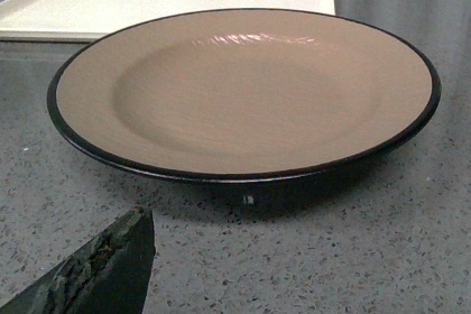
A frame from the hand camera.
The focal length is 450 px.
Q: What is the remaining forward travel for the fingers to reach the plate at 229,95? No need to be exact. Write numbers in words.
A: twenty centimetres
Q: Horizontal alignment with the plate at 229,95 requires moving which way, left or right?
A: left
